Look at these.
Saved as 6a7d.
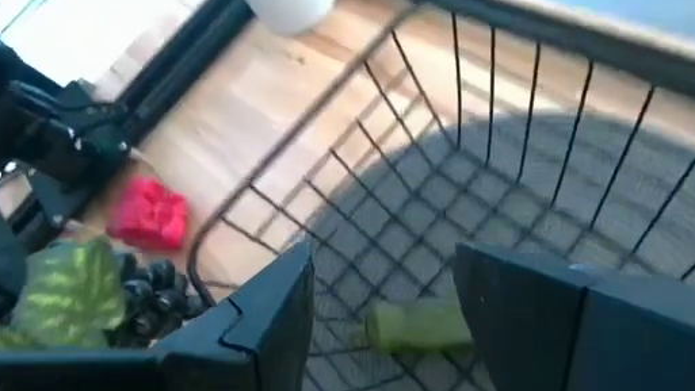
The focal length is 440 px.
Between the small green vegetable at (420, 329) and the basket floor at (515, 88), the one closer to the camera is the small green vegetable.
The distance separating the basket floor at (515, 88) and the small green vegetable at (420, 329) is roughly 8 inches.
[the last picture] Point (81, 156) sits 19 inches from the camera.
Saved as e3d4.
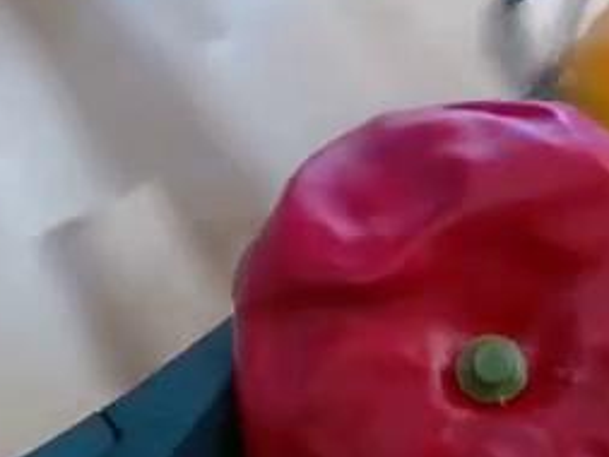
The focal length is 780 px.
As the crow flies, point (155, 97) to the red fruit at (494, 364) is 10 inches.
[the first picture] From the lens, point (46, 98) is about 19 inches away.
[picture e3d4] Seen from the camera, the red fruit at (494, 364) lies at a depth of 3 inches.
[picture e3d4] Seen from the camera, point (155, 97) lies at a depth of 12 inches.
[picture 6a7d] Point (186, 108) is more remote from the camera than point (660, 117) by 8 inches.
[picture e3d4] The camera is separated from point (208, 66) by 13 inches.
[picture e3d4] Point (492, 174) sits 3 inches from the camera.
